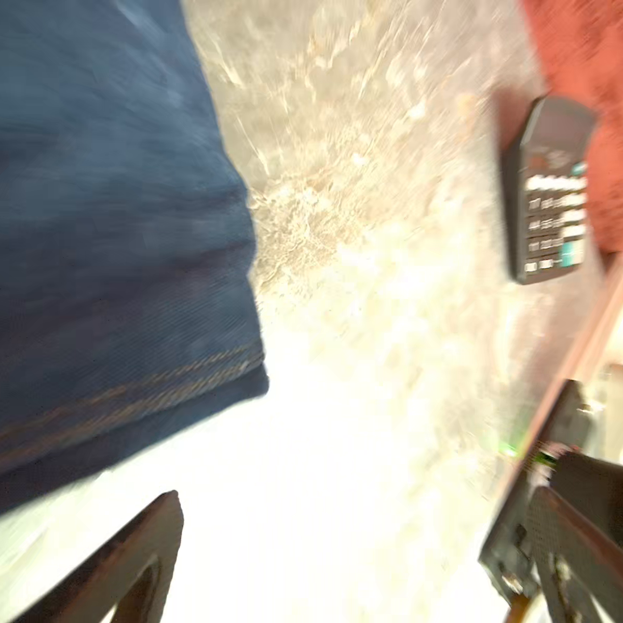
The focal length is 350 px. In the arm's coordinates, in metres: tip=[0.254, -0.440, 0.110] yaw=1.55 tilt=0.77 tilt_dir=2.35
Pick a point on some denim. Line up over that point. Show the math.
Denim: at (48, 243)
Going straight down, the gripper lands at: (238, 427)
Offset right in the image ≈ -0.075 m
Offset up in the image ≈ 0.076 m
Image right, in the arm's axes = (cos(yaw), sin(yaw)) = (cos(1.55), sin(1.55)) = (0.021, 1.000)
Image up, in the arm's axes = (-sin(yaw), cos(yaw)) = (-1.000, 0.021)
Move = offset right · image right + offset up · image up = -0.075 · (0.021, 1.000) + 0.076 · (-1.000, 0.021) = (-0.078, -0.073) m
New position = tip + move = (0.254, -0.440) + (-0.078, -0.073) = (0.176, -0.513) m
Distance to move = √((-0.078)² + (-0.073)²) = 0.107 m
Lined up before the move (within 0.02 m)? 0.107 ≥ 0.02, so no
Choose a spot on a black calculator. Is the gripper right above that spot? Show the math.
Black calculator: at (551, 193)
Going straight down, the gripper lands at: (238, 427)
Offset right in the image ≈ 0.271 m
Offset up in the image ≈ 0.162 m
Image right, in the arm's axes = (cos(yaw), sin(yaw)) = (cos(1.55), sin(1.55)) = (0.021, 1.000)
Image up, in the arm's axes = (-sin(yaw), cos(yaw)) = (-1.000, 0.021)
Move = offset right · image right + offset up · image up = 0.271 · (0.021, 1.000) + 0.162 · (-1.000, 0.021) = (-0.156, 0.274) m
New position = tip + move = (0.254, -0.440) + (-0.156, 0.274) = (0.098, -0.166) m
Distance to move = √((-0.156)² + 0.274²) = 0.315 m
Lined up (within 0.02 m)? 0.315 ≥ 0.02, so no
